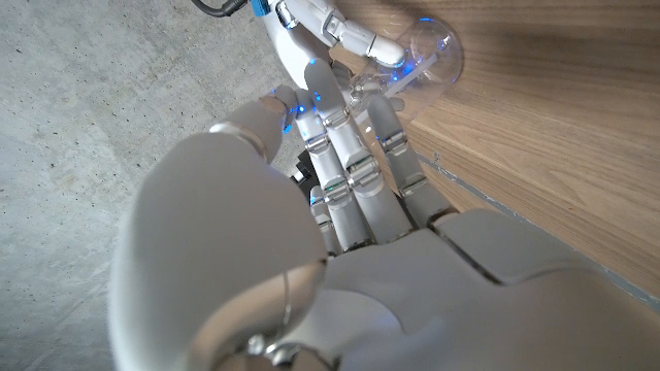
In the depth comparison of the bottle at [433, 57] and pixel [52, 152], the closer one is the bottle at [433, 57].
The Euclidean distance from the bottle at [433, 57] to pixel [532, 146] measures 12 centimetres.
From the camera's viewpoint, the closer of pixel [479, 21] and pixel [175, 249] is pixel [175, 249].
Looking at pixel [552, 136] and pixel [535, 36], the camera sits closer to pixel [535, 36].
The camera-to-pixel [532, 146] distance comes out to 21 centimetres.
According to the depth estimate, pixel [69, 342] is 89 centimetres from the camera.
